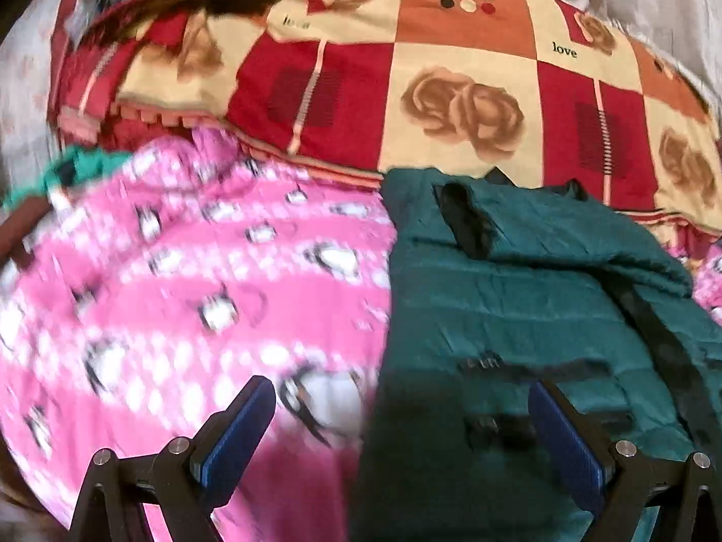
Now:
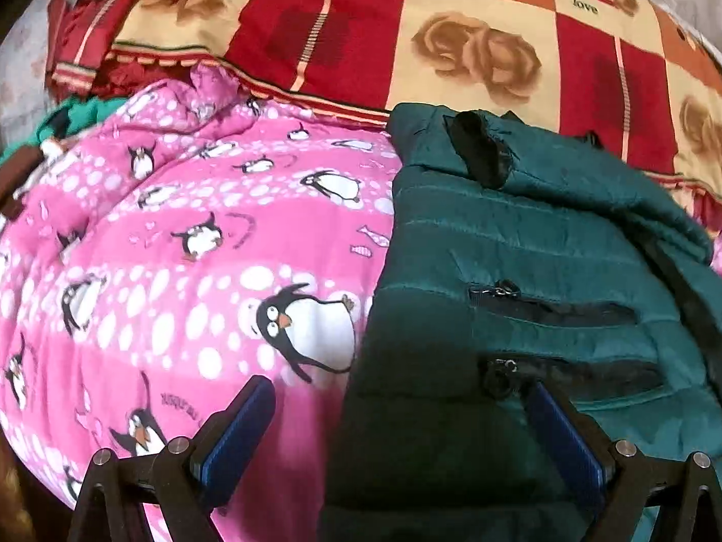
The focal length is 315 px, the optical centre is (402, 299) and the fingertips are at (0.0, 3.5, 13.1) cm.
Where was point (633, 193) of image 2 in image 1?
[610, 247]
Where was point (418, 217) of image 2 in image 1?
[411, 296]
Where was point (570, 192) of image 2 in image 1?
[550, 257]
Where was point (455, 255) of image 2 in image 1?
[445, 331]
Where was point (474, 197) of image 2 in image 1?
[461, 270]
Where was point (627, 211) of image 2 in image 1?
[605, 264]
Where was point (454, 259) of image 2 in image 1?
[444, 335]
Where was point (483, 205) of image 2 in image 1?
[469, 278]
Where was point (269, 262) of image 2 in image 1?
[283, 339]
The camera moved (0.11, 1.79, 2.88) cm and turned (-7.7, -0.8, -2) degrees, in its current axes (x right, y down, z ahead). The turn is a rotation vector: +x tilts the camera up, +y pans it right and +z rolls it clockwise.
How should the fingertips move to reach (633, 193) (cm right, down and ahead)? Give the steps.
Match in image 1: (610, 247)
Lens distortion: too large to triangulate
Depth ≈ 22.0 cm
Right of the camera ≈ 21.2 cm
Down from the camera ≈ -9.7 cm
From the fingertips = (right, down, depth) - fingertips = (21.2, -9.7, 22.0) - (0.0, 3.5, 13.1) = (21.2, -13.2, 8.9) cm
Between the fingers? no
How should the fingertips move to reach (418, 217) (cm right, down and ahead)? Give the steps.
Match in image 1: (411, 296)
Lens distortion: small
Corrected for the turn = (411, 296) rotated by (7.7, 0.8, 2) degrees = (416, 254)
Shift in y = 254 - 217 = 37 px
Pixels from centre = 254 - 299 = -45 px
Depth = (focal length * move down - pixels from centre * move ahead) / shift = (315 * 1.79 - (-45) * 2.88) / 37 = (563.85 - (-129.6)) / 37 = 693.45 / 37 = 18.7 cm
Right of the camera = (x - centre x) * depth / focal length = (418 - 402) * 18.7 / 315 = 0.9 cm
Down from the camera = (y - centre y) * depth / focal length = (217 - 299) * 18.7 / 315 = -4.9 cm
From the fingertips = (right, down, depth) - fingertips = (0.9, -4.9, 18.7) - (0.0, 3.5, 13.1) = (0.9, -8.4, 5.6) cm
Between the fingers? no
